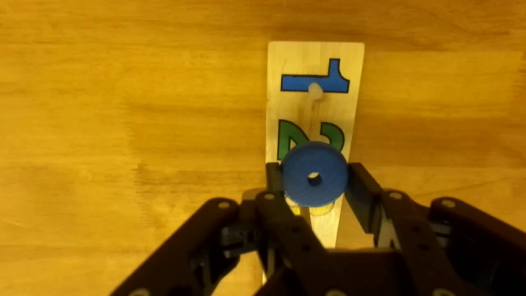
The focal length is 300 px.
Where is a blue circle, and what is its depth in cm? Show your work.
Location: (313, 157)
Opposite edges: (312, 141), (317, 206)
Apparent span = √((317 − 312)² + (206 − 141)²) = 65 px
Real span ≈ 3.6 cm
Depth = focal length × real span ÷ apparent span = 300 × 3.6 ÷ 65 = 16.6 cm
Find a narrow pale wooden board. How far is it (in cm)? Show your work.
Location: (296, 58)
Opposite edges: (267, 101), (356, 103)
Apparent span = √((356 − 267)² + (103 − 101)²) = 89 px
Real span ≈ 5.5 cm
Depth = focal length × real span ÷ apparent span = 300 × 5.5 ÷ 89 = 18.5 cm
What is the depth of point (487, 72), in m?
0.176
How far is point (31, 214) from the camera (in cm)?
23.3
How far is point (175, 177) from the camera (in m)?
0.215
